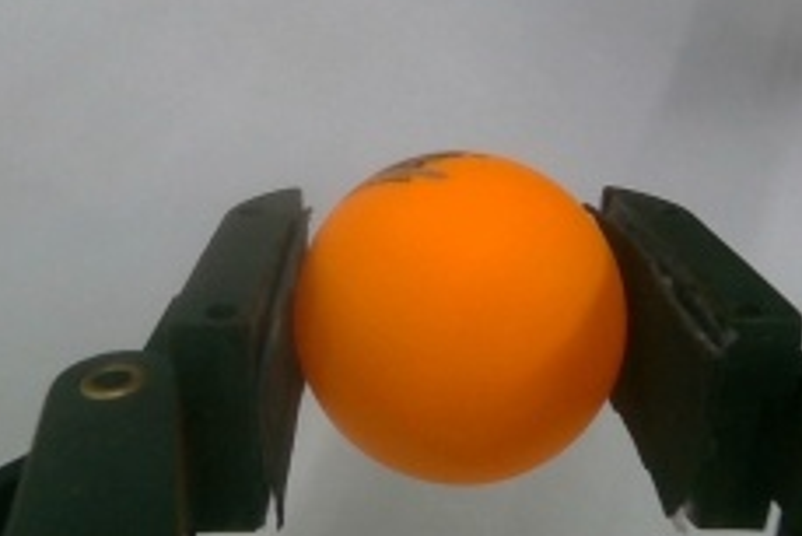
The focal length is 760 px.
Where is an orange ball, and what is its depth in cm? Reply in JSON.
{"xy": [457, 289], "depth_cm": 7.0}
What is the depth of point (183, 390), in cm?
7.0
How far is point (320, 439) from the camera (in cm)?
16.6
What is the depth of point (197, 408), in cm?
7.1
